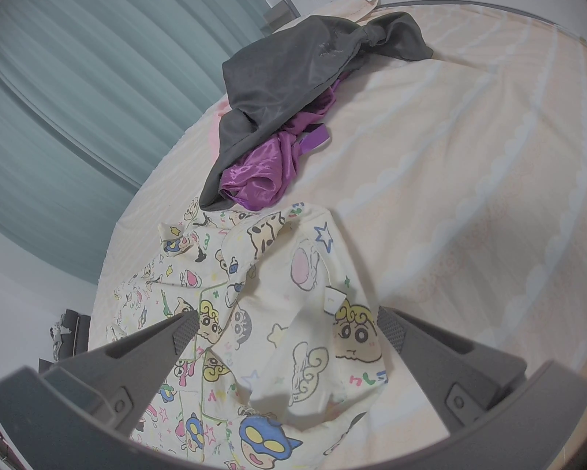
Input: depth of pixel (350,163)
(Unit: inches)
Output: 7.7 in
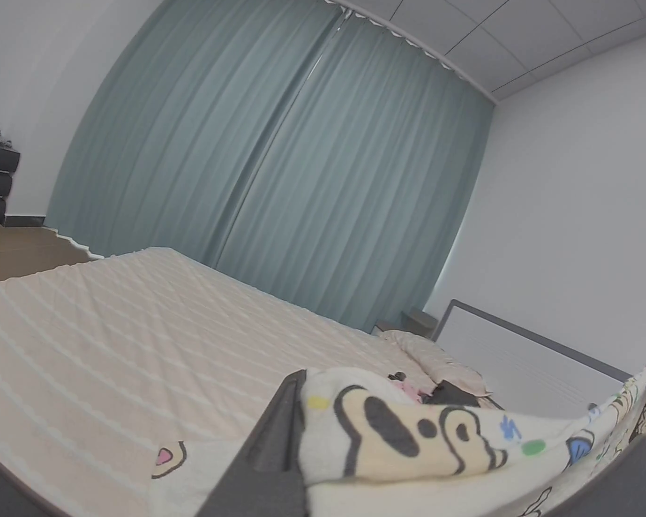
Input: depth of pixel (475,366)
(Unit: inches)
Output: 50.5 in
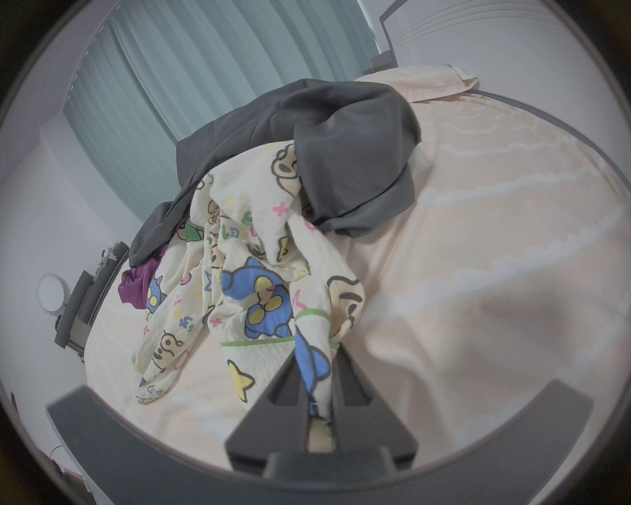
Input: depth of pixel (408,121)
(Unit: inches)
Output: 4.2 in
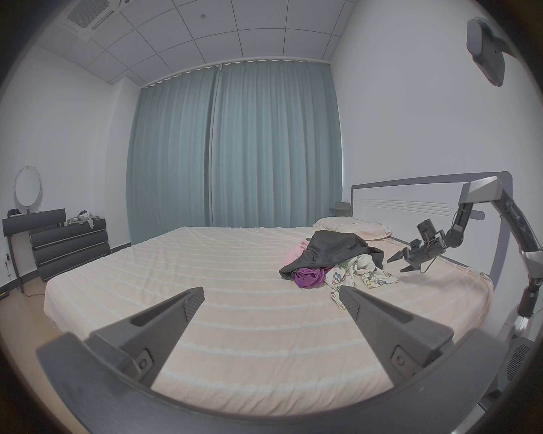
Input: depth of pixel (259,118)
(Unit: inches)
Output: 66.1 in
